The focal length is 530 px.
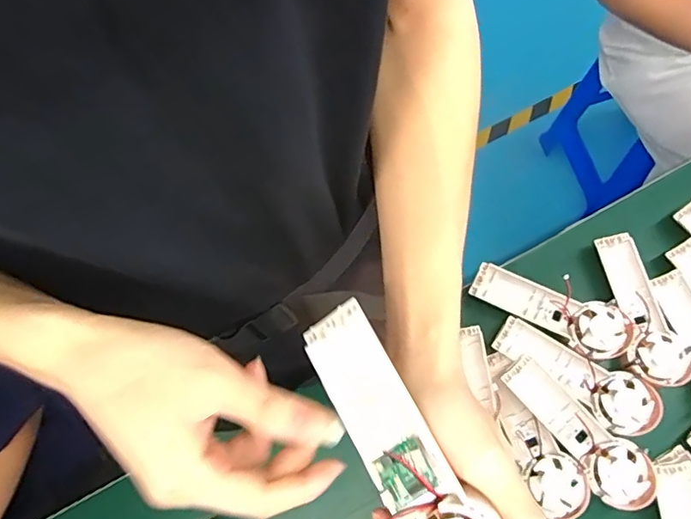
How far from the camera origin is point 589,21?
1.148 m

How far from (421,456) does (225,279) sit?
0.150 m

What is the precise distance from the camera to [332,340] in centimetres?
30.4

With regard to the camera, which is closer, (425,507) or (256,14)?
(256,14)

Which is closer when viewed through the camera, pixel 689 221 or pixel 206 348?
pixel 206 348

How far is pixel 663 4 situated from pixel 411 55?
0.590 metres

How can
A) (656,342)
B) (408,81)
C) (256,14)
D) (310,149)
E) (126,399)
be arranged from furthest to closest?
(656,342) > (408,81) > (310,149) > (126,399) > (256,14)

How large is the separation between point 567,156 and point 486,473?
51.23 inches

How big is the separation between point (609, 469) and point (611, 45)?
2.526 feet

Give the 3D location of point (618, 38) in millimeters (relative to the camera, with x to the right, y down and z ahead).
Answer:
(489, -396, 903)

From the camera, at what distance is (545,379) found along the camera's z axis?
530 millimetres

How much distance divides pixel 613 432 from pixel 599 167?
0.931 meters

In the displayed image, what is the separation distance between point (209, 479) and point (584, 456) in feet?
1.353

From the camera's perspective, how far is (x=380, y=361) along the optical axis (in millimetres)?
289

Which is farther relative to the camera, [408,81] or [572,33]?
[572,33]

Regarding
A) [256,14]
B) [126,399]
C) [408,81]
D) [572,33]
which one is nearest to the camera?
[256,14]

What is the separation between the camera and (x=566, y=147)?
1.384 meters

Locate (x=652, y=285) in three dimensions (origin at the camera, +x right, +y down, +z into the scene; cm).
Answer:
(35.1, 3.0, 56.7)

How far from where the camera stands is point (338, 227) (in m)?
0.353

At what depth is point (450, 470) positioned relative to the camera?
264 mm

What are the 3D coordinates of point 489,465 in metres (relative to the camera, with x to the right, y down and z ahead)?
(0.073, 0.104, 0.260)

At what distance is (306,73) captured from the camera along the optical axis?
0.801 ft

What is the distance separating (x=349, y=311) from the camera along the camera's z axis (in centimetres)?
30.0
